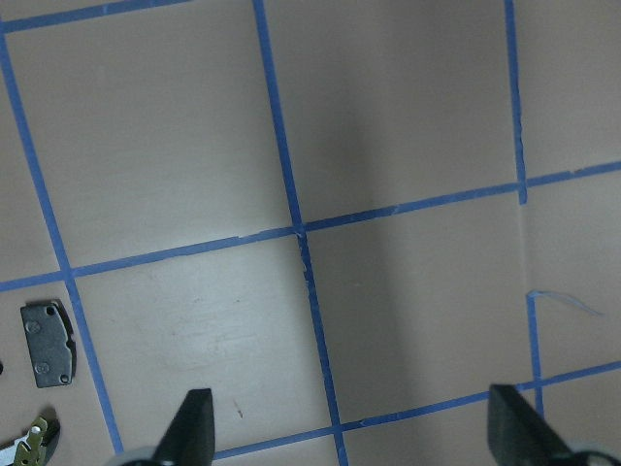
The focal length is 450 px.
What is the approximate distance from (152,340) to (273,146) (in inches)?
9.50

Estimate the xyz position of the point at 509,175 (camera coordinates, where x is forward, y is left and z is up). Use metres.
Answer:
(0.477, -0.208, 0.063)

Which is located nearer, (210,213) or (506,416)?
(506,416)

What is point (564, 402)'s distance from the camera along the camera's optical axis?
53.5cm

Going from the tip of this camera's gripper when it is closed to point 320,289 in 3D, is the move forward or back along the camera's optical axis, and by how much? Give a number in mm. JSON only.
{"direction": "forward", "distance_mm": 323}

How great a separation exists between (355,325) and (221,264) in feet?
0.52

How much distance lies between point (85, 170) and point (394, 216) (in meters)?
0.31

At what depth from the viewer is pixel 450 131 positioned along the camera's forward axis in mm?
463

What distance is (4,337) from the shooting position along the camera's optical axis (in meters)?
0.47

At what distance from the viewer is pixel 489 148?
46.9cm

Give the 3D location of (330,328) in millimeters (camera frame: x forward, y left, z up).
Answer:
(493, -19, -103)

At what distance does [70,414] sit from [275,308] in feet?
0.82

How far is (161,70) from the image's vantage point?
0.43m

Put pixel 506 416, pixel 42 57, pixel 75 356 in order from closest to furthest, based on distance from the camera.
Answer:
1. pixel 506 416
2. pixel 42 57
3. pixel 75 356

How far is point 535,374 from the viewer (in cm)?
52.4

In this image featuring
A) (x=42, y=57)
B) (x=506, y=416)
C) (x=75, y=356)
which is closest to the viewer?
(x=506, y=416)

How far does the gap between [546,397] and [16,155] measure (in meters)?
0.63

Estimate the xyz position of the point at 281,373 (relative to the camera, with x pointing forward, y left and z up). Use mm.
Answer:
(498, 34, -153)

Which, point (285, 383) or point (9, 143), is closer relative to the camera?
point (9, 143)

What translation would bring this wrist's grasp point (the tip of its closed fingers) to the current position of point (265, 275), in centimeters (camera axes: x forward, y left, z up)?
(31.5, 6.3, 1.5)

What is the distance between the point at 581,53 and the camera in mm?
458

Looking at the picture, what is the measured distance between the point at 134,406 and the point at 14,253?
20.2cm

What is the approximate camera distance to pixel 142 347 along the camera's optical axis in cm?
47.9

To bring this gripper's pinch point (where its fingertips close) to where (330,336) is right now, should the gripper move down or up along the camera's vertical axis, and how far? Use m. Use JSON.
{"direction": "down", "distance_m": 0.054}

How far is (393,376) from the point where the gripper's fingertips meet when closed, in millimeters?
373

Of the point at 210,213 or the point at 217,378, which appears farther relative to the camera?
the point at 217,378

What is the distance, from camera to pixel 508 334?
51.1 centimetres
